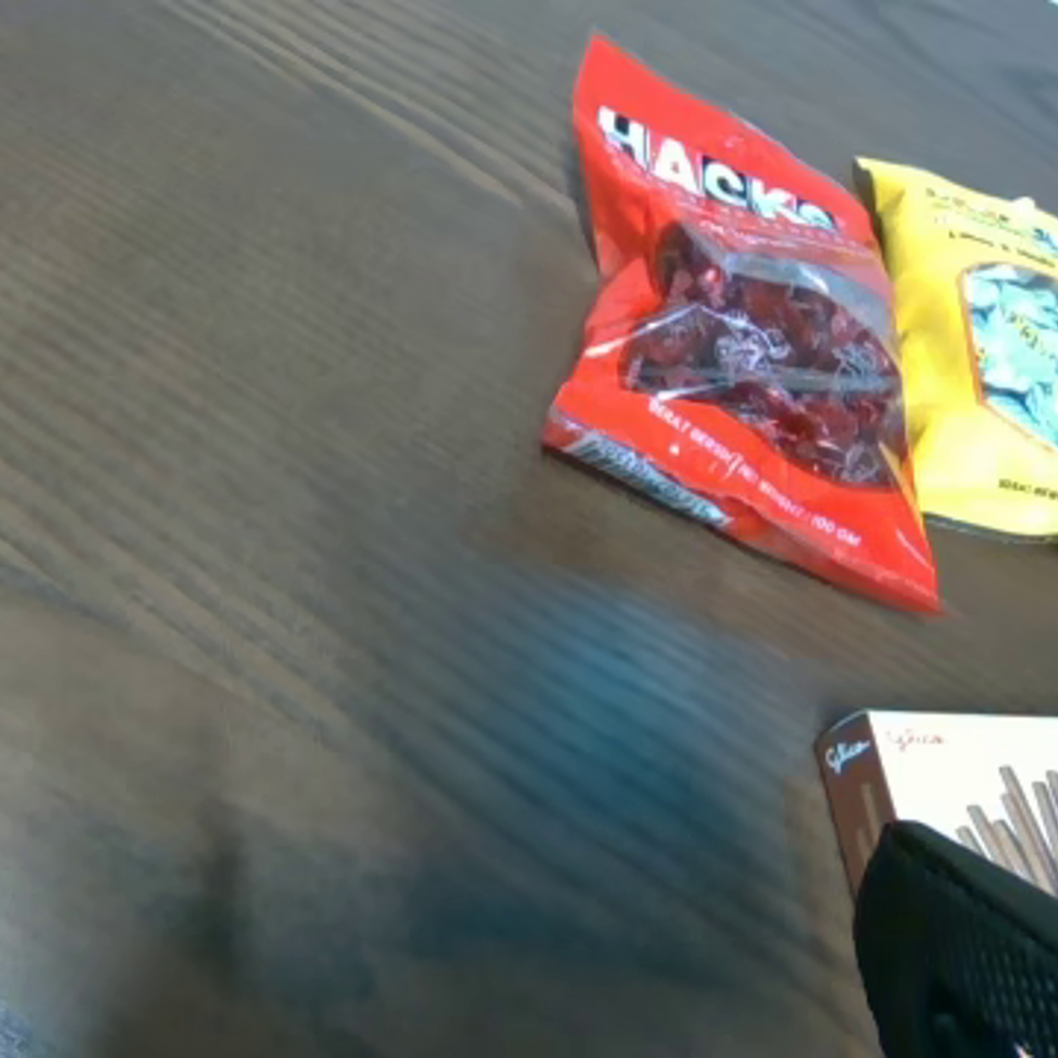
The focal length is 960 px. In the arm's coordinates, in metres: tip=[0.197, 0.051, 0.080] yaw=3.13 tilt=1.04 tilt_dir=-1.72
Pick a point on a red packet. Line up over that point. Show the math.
Red packet: at (733, 395)
Spot straight below the gripper: (284, 981)
Error right in the picture ≈ 0.092 m
Error up in the picture ≈ 0.128 m
Picture right, in the arm's axes = (cos(yaw), sin(yaw)) = (cos(3.13), sin(3.13)) = (-1.000, 0.012)
Picture up, in the arm's axes = (-sin(yaw), cos(yaw)) = (-0.012, -1.000)
Move = error right × picture right + error up × picture up = 0.092 × (-1.000, 0.012) + 0.128 × (-0.012, -1.000) = (-0.094, -0.127) m
New position = tip + move = (0.197, 0.051) + (-0.094, -0.127) = (0.103, -0.076) m
Length of the move = √((-0.094)² + (-0.127)²) = 0.158 m
Lined up before moving (within 0.02 m)? 0.158 ≥ 0.02, so no
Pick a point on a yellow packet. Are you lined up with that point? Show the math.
Yellow packet: at (1044, 398)
Spot straight below the gripper: (284, 981)
Error right in the picture ≈ 0.198 m
Error up in the picture ≈ 0.154 m
Picture right, in the arm's axes = (cos(yaw), sin(yaw)) = (cos(3.13), sin(3.13)) = (-1.000, 0.012)
Picture up, in the arm's axes = (-sin(yaw), cos(yaw)) = (-0.012, -1.000)
Move = error right × picture right + error up × picture up = 0.198 × (-1.000, 0.012) + 0.154 × (-0.012, -1.000) = (-0.200, -0.152) m
New position = tip + move = (0.197, 0.051) + (-0.200, -0.152) = (-0.003, -0.101) m
Length of the move = √((-0.200)² + (-0.152)²) = 0.251 m
Lined up (within 0.02 m)? 0.251 ≥ 0.02, so no
